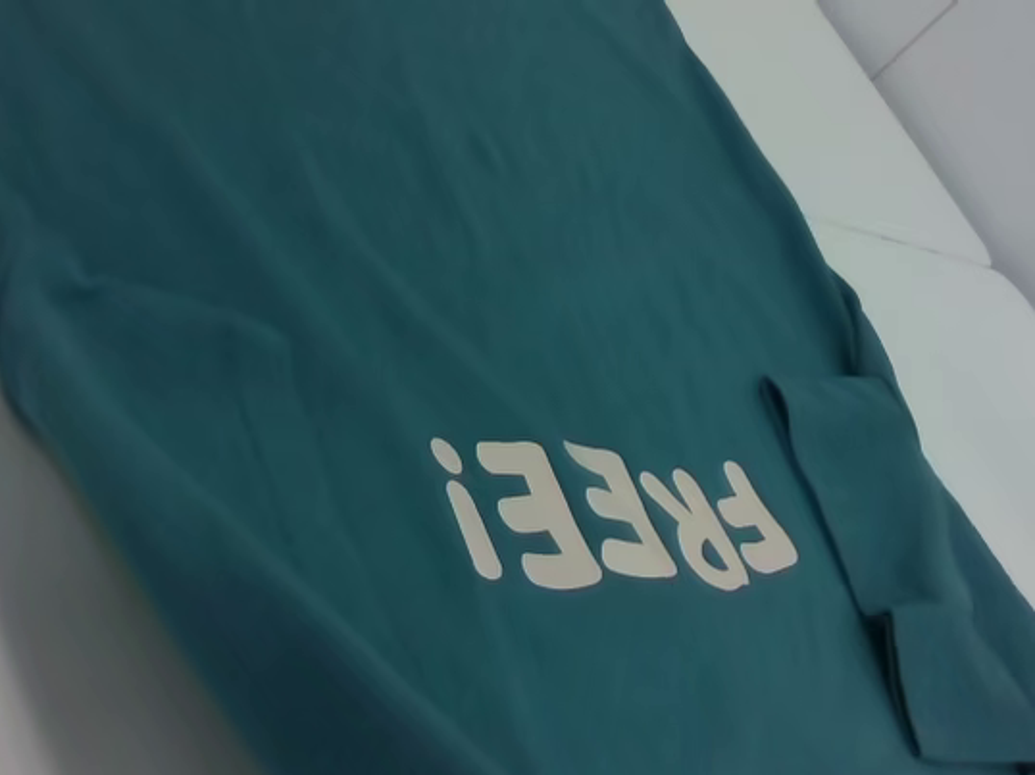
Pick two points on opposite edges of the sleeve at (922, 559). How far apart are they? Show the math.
Real size: about 18.9 cm
Edges: (847, 376), (1006, 762)
Apparent size = sqrt((1006 - 847)^2 + (762 - 376)^2) = 417 px
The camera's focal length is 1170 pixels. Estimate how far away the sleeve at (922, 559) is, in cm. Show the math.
Depth = focal length * real size / apparent size = 1170 * 18.9 / 417 = 53.0 cm
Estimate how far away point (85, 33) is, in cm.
37.0
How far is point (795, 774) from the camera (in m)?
0.373
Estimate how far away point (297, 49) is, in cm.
44.3
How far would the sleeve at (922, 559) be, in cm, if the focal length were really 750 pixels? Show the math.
Depth = focal length * real size / apparent size = 750 * 18.9 / 417 = 34.0 cm
